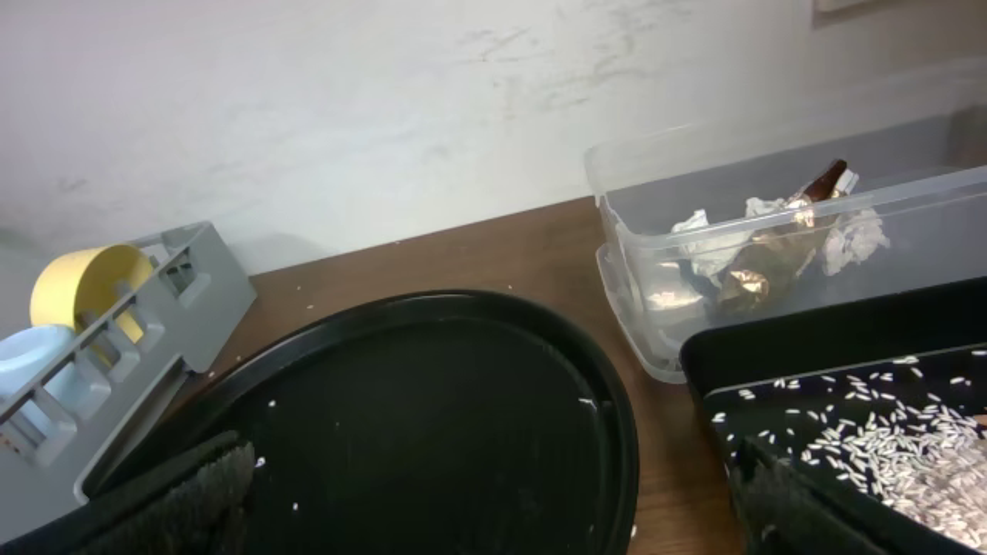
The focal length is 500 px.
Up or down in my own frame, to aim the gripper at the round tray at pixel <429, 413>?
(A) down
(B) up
A
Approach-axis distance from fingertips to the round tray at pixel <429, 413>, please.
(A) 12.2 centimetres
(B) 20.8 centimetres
B
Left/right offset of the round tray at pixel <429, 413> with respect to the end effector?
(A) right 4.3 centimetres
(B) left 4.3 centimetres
B
